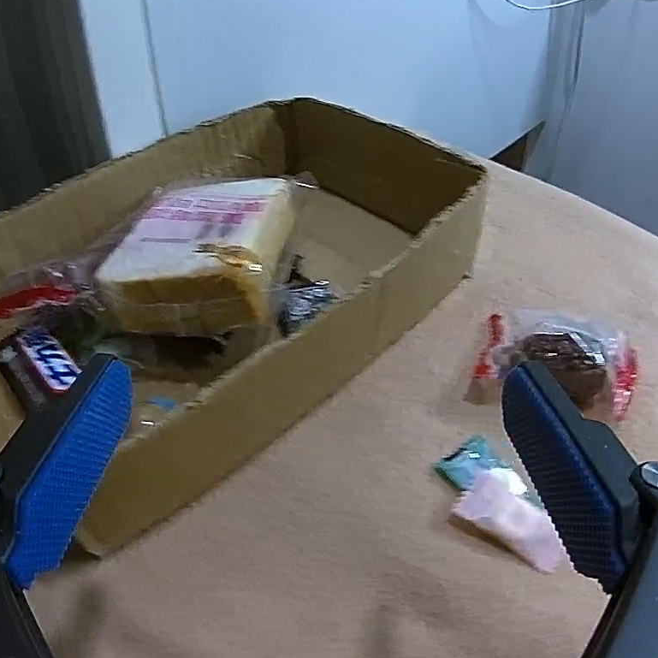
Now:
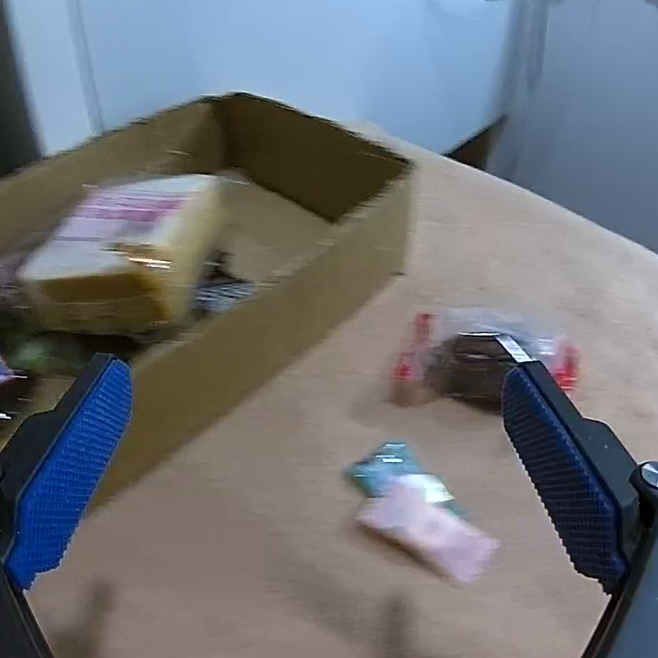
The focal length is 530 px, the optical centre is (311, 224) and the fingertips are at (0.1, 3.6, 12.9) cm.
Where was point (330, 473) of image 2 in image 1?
[418, 469]
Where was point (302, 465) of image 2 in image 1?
[389, 462]
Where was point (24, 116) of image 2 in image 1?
[89, 117]
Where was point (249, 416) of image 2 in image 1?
[333, 415]
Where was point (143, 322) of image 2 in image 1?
[226, 323]
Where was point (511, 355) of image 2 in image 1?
[585, 353]
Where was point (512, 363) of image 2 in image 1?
[584, 360]
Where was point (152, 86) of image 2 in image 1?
[217, 92]
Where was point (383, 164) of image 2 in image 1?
[459, 171]
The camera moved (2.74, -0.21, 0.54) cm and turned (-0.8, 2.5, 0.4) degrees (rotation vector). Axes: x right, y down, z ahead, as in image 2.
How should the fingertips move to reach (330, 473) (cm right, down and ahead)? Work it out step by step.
Match in image 1: (418, 469)
Lens distortion: too large to triangulate
Depth ~ 19.6 cm
Right of the camera ~ 0.8 cm
Down from the camera ~ 10.0 cm
From the fingertips = (right, down, depth) - fingertips = (0.8, 10.0, 19.6) - (0.1, 3.6, 12.9) = (0.7, 6.4, 6.7) cm
If I closed now, would that point be between the fingertips? no
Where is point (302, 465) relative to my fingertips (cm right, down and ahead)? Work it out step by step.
Match in image 1: (389, 462)
Lens distortion: too large to triangulate
Depth ~ 19.9 cm
Right of the camera ~ -0.4 cm
Down from the camera ~ 9.8 cm
From the fingertips = (right, down, depth) - fingertips = (-0.4, 9.8, 19.9) - (0.1, 3.6, 12.9) = (-0.5, 6.2, 7.0) cm
If I closed now, would that point be between the fingertips? no
